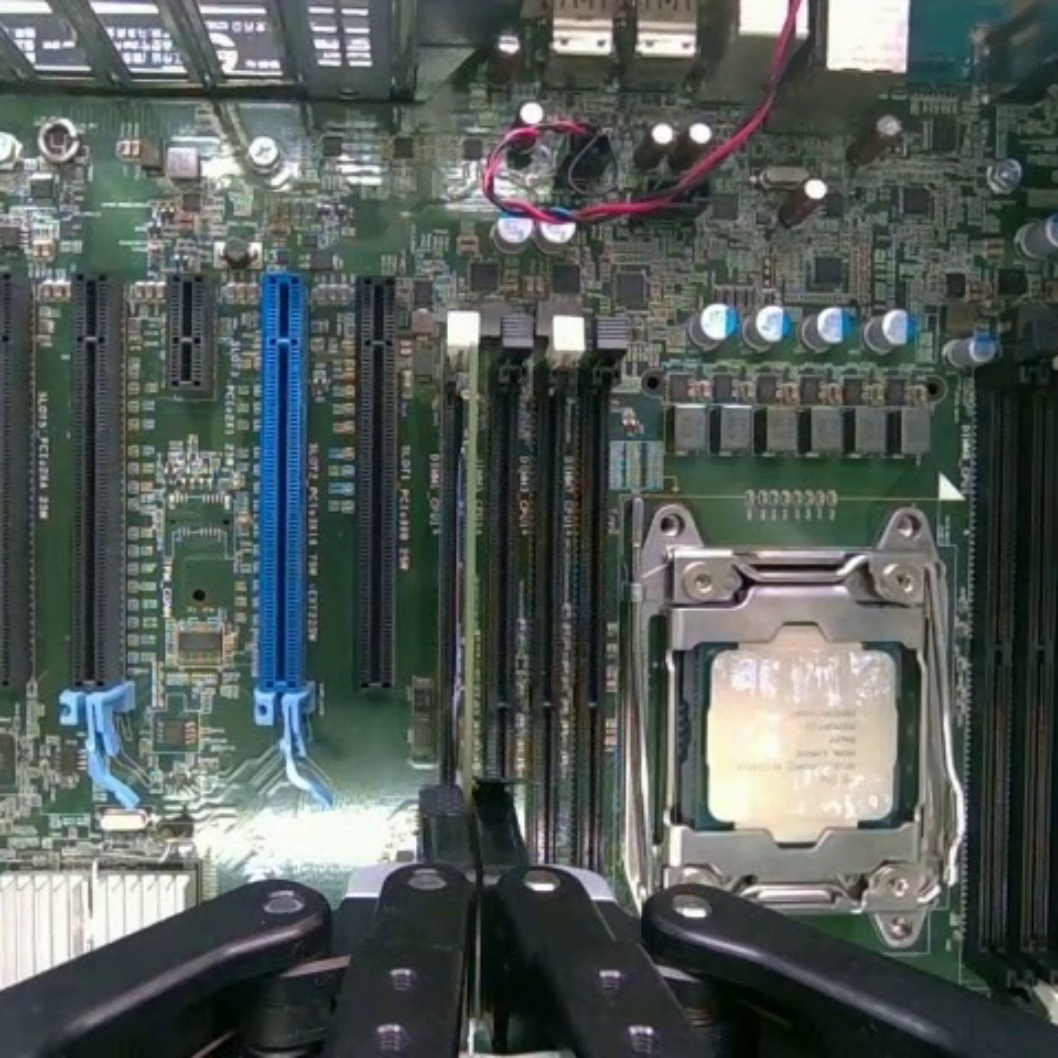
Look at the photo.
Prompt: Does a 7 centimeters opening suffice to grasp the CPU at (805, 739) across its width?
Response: Yes

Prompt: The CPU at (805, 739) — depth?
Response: 19.4 centimeters or so.

